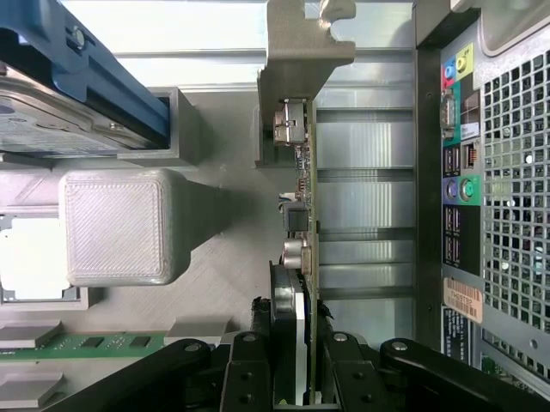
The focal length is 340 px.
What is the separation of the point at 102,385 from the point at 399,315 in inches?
7.76

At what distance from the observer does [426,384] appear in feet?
0.293

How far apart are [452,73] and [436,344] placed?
16.6 centimetres

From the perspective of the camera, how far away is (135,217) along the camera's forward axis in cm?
7.8

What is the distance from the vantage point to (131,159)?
0.589 ft

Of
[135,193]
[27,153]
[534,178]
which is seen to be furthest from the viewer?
[27,153]

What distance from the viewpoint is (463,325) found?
21.1 cm

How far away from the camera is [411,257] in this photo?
22.8cm

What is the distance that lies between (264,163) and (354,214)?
0.071m

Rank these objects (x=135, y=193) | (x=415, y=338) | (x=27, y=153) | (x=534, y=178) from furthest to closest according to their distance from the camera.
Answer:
(x=415, y=338) > (x=27, y=153) > (x=534, y=178) > (x=135, y=193)

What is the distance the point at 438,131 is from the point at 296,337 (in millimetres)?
161

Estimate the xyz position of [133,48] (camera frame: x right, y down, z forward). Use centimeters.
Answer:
(-9.3, -10.7, 22.2)

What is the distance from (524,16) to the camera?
15.2 centimetres

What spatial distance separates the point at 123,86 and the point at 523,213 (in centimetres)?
17.2

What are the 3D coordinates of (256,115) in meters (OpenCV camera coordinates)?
(-0.009, -0.050, 0.181)

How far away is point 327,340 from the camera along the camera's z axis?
105 millimetres

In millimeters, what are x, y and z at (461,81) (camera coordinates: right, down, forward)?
(104, -71, 185)

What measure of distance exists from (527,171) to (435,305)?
0.106 m

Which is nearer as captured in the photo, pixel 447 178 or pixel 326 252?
pixel 447 178

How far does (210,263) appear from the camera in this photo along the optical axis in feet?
0.725

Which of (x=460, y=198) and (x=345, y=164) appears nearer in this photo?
(x=460, y=198)

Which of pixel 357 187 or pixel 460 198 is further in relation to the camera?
pixel 357 187

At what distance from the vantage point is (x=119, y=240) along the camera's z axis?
3.09 inches
